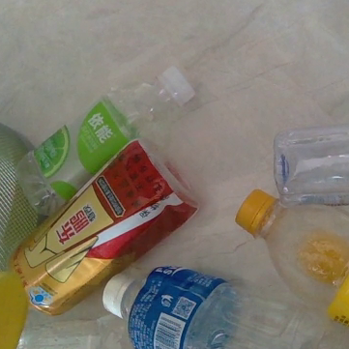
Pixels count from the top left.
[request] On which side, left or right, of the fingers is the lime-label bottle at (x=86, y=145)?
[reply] Pretty sure it's left.
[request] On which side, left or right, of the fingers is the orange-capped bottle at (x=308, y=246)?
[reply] Pretty sure it's right.
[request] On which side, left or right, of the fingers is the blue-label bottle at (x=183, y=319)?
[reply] Pretty sure it's left.
